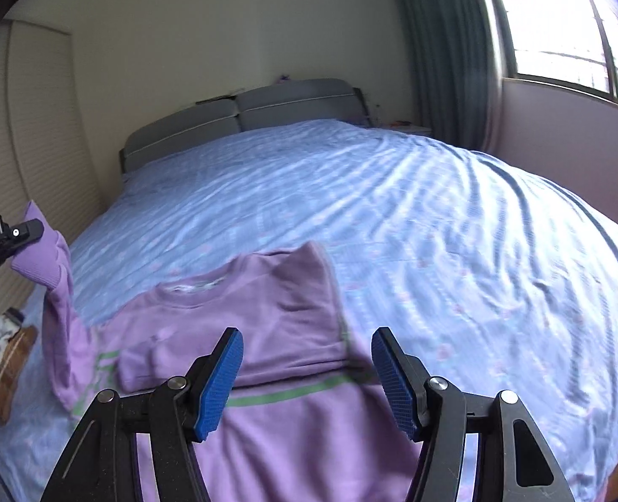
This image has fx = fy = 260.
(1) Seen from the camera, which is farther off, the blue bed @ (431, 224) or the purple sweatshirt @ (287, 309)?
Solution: The blue bed
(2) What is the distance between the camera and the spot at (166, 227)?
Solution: About 56.0 centimetres
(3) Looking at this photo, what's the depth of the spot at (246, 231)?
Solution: About 45.4 centimetres
